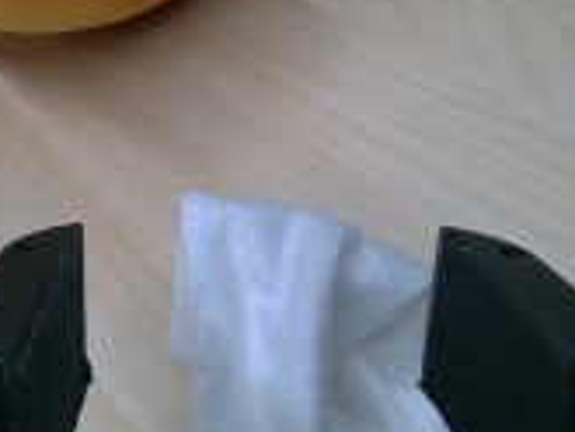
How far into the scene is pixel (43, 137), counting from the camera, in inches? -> 8.4 inches
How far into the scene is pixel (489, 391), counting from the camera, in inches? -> 3.5 inches
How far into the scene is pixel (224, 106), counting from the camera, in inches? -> 8.3 inches
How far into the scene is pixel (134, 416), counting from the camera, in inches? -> 6.3 inches
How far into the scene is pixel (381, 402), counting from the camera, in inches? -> 6.0 inches
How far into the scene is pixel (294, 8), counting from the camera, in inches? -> 9.0 inches
